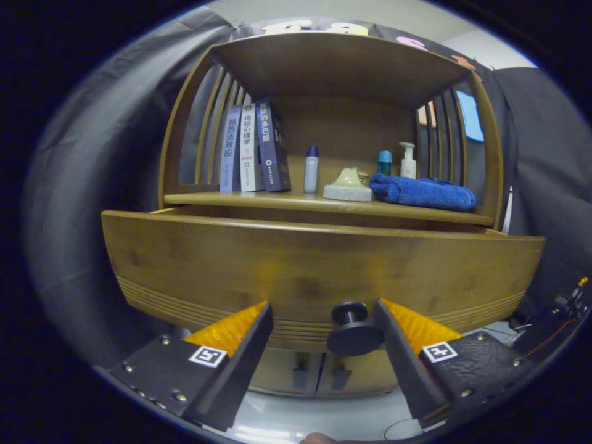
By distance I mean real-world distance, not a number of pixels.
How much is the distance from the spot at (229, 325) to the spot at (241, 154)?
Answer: About 41.8 cm.
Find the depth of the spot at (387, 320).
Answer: About 10.9 cm.
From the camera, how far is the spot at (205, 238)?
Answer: About 14.9 cm.
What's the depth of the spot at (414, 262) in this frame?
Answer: About 13.3 cm.
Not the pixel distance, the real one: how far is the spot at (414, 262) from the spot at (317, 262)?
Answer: About 7.6 cm.
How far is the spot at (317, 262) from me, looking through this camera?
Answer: About 14.2 cm.
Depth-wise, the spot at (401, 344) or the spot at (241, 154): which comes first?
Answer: The spot at (401, 344).
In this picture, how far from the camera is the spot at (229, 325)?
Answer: About 10.8 cm.
